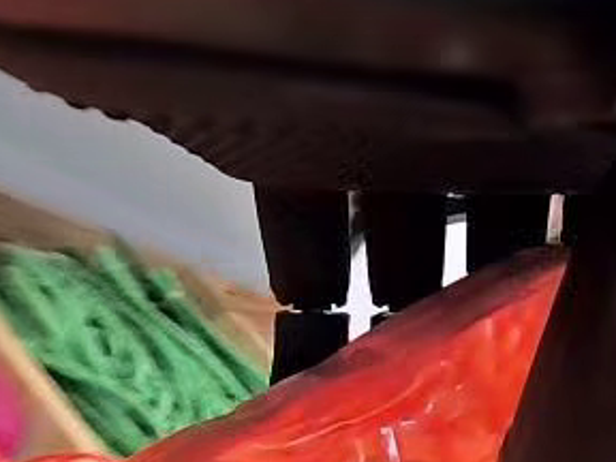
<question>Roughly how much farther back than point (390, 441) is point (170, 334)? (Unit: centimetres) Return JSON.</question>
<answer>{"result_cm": 44.5}</answer>
